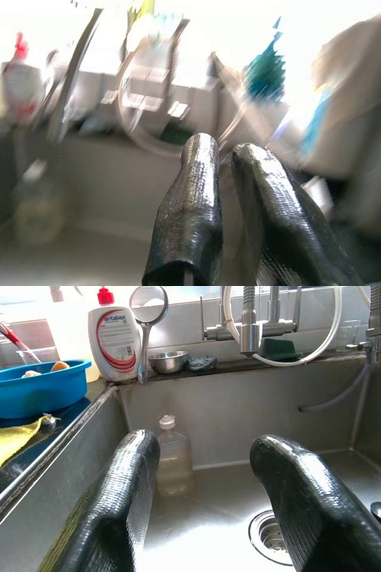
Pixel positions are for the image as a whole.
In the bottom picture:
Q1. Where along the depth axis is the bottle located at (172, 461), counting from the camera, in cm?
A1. 48.5

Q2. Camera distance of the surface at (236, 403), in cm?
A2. 52.2

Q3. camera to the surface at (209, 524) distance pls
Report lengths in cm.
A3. 43.8

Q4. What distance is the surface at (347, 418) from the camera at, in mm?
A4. 553

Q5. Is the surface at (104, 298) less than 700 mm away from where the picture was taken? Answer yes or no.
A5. yes

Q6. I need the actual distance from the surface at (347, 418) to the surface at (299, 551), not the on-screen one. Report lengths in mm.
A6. 589

